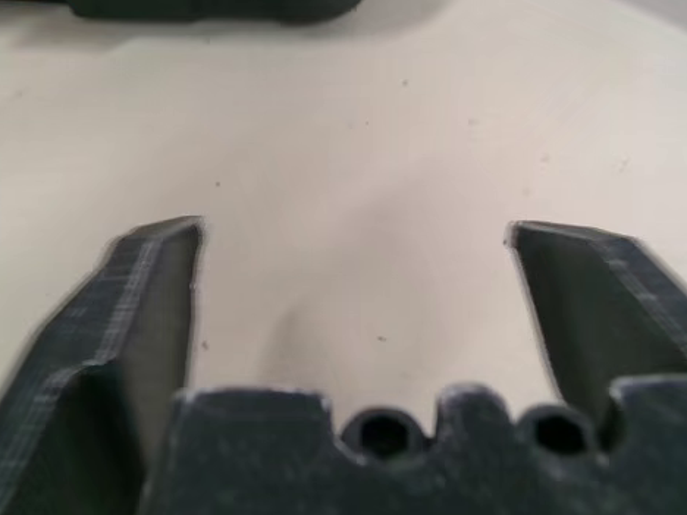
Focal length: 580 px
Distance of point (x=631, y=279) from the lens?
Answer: Point (x=631, y=279) sits about 7.4 centimeters away.
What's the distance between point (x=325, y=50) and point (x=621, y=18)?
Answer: Roughly 12.2 centimeters.
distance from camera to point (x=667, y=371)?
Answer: Depth: 6.7 centimeters.
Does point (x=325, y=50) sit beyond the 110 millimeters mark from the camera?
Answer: Yes.
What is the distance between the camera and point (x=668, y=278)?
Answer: Close to 7.4 centimeters.
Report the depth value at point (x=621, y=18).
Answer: About 22.7 centimeters.
